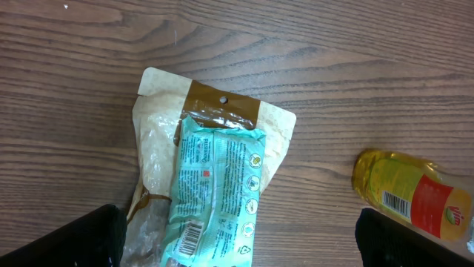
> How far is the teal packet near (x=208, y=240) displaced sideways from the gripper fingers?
Left: 23 mm.
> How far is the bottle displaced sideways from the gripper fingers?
Right: 159 mm.
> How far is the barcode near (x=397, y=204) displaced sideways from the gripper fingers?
Right: 151 mm.
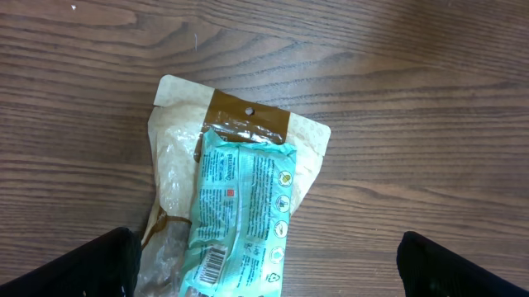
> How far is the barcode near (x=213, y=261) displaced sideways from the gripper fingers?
Left: 37 mm.
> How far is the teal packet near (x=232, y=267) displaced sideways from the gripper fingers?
Left: 23 mm.
